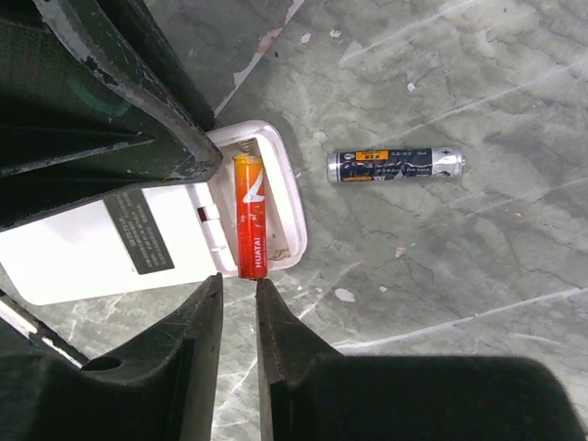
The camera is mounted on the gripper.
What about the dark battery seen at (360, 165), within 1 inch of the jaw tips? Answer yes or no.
No
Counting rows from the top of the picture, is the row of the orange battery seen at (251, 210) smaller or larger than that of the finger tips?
Smaller
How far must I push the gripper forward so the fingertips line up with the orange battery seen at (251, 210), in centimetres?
1.5 centimetres
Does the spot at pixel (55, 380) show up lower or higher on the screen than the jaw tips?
Lower
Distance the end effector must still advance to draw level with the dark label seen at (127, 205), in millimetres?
26 millimetres
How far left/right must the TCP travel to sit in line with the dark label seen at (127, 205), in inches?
1.6 inches to the left
